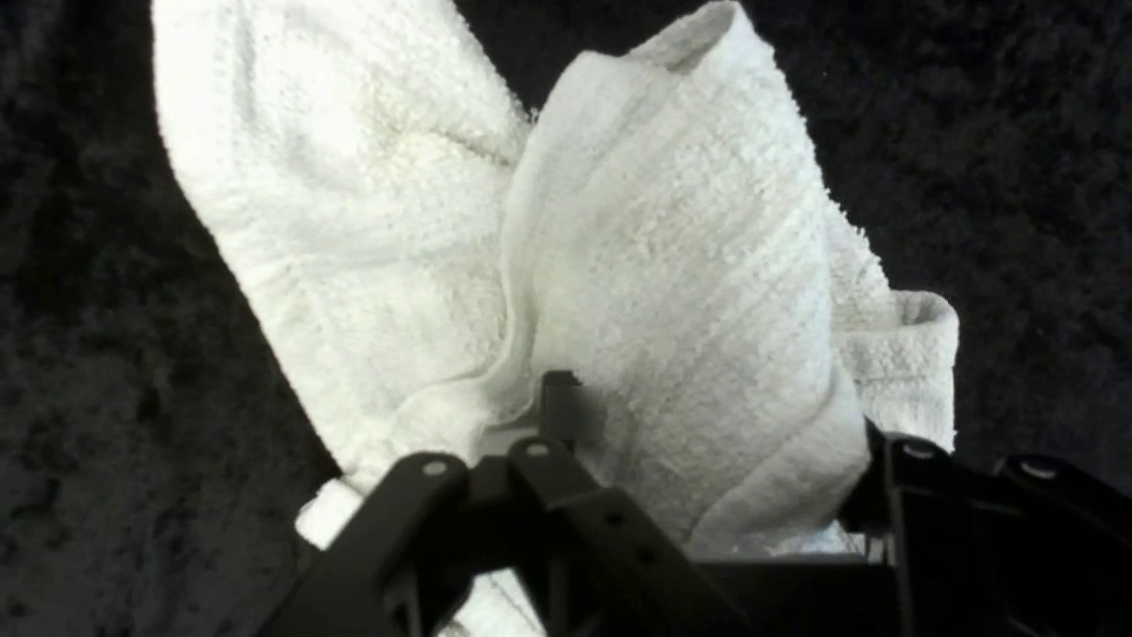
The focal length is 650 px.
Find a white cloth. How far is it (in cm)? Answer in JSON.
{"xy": [470, 249], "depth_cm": 15.2}
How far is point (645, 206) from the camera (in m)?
0.131
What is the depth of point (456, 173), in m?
0.152
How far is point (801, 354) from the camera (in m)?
0.123
